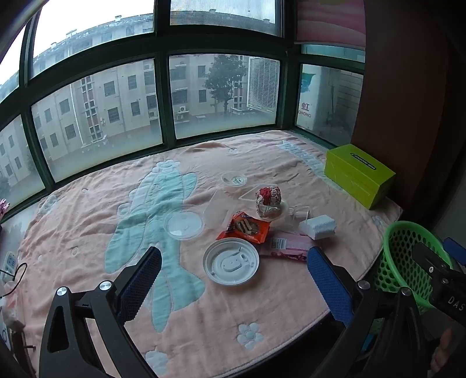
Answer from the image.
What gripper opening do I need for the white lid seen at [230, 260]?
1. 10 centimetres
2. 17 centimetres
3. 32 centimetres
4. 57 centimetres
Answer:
1.
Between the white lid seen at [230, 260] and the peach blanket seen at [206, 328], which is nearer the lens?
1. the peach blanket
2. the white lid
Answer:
1.
